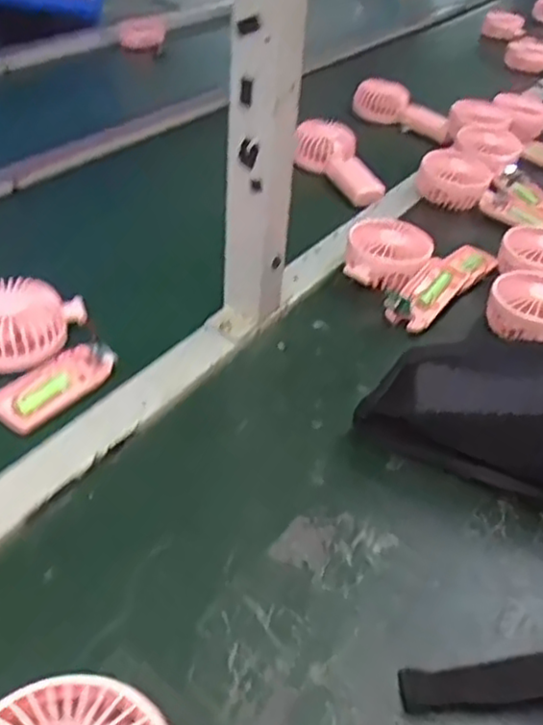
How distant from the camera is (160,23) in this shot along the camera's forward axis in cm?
129.2

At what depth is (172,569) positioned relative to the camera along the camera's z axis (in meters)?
0.457

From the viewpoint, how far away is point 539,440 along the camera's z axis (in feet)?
1.636

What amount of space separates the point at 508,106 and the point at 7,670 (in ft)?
3.164

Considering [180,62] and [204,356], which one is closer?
[204,356]

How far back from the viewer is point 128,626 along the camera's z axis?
0.424 metres

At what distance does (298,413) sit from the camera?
574mm

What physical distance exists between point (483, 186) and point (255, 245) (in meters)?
0.396

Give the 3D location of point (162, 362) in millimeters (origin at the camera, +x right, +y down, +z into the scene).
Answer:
(-91, 0, 585)

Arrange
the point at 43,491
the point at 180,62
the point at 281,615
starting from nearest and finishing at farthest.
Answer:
1. the point at 281,615
2. the point at 43,491
3. the point at 180,62

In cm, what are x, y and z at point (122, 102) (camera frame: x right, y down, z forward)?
(-29.1, -50.9, 135.7)

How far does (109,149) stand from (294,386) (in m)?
0.447

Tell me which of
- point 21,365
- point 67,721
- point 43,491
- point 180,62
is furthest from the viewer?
point 180,62

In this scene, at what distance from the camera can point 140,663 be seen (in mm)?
408

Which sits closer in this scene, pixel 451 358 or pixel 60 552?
pixel 60 552

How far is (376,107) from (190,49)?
1.319ft

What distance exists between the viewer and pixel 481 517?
0.495 m

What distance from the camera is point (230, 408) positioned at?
56.4 centimetres

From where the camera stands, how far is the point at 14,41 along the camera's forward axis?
1.331 metres

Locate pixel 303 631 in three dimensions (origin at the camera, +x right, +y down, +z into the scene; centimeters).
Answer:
(1.9, 16.3, 42.5)

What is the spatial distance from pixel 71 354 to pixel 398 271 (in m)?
0.324

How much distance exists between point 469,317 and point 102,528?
0.398 metres
